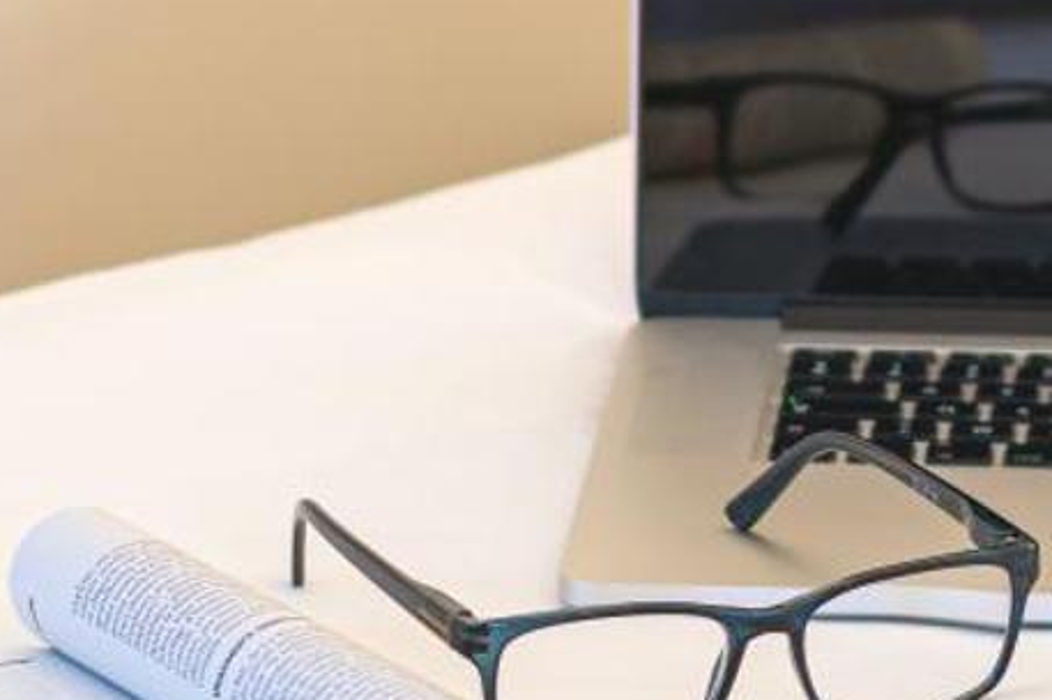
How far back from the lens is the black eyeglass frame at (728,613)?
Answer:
It's about 68.6 inches away.
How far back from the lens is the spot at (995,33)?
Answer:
It's about 79.2 inches away.
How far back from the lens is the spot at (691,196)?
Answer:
It's about 78.9 inches away.
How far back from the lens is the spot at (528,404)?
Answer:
It's about 77.3 inches away.
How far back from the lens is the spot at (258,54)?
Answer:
It's about 104.8 inches away.
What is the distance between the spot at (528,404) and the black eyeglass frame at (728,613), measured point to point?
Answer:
They're about 9.2 inches apart.
